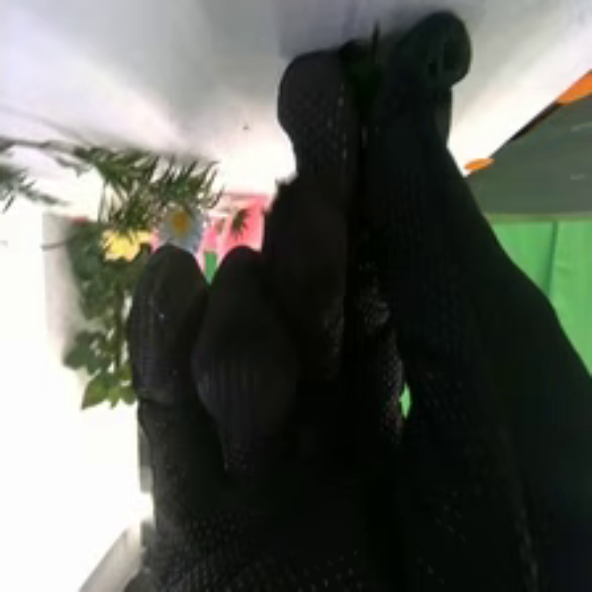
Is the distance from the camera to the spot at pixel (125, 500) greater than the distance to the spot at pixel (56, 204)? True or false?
true

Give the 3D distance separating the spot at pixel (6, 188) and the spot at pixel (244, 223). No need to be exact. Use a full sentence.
In the real scene, the spot at pixel (6, 188) and the spot at pixel (244, 223) are separated by 13 centimetres, point to point.

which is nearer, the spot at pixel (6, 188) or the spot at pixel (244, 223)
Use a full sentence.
For the spot at pixel (6, 188) versus the spot at pixel (244, 223), closer to the camera is the spot at pixel (6, 188).

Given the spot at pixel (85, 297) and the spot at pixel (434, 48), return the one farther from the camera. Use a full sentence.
Of the spot at pixel (85, 297) and the spot at pixel (434, 48), the one with the larger depth is the spot at pixel (85, 297).

